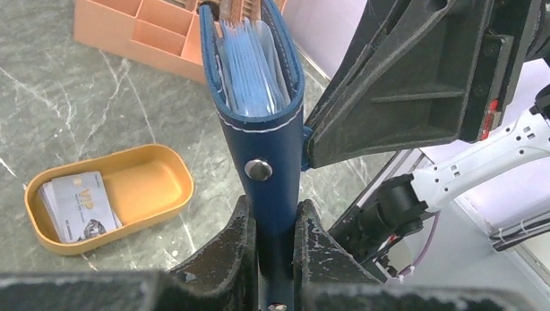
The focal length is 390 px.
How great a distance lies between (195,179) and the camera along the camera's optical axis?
59.7 centimetres

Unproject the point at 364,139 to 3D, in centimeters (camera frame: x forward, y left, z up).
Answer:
(16.2, -3.8, 0.7)

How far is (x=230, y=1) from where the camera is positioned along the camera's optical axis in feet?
2.715

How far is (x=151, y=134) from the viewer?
0.605 m

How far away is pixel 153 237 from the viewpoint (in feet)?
1.722

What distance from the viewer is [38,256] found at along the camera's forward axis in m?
0.459

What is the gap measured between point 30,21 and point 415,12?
2.156ft

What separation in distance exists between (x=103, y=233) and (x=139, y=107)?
22.2 centimetres

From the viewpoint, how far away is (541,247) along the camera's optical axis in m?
0.895

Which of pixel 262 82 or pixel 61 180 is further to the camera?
pixel 61 180

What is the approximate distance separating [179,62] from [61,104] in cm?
19.1

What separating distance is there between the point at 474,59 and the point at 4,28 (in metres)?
0.665

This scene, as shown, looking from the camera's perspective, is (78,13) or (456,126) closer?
(456,126)

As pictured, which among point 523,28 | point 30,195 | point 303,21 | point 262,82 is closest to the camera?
point 262,82

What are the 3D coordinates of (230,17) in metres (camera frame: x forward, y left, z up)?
(0.795, 0.089, 0.281)

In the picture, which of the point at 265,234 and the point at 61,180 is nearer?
the point at 265,234

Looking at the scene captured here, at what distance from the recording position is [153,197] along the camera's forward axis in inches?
21.63

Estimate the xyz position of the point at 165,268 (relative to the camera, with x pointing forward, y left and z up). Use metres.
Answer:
(0.510, 0.141, -0.147)

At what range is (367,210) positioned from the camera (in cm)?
62.5

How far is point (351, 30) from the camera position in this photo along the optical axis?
84.2cm

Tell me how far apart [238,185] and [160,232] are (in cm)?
14.5

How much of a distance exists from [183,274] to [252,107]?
4.1 cm

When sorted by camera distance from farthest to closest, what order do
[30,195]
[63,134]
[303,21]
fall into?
[303,21]
[63,134]
[30,195]
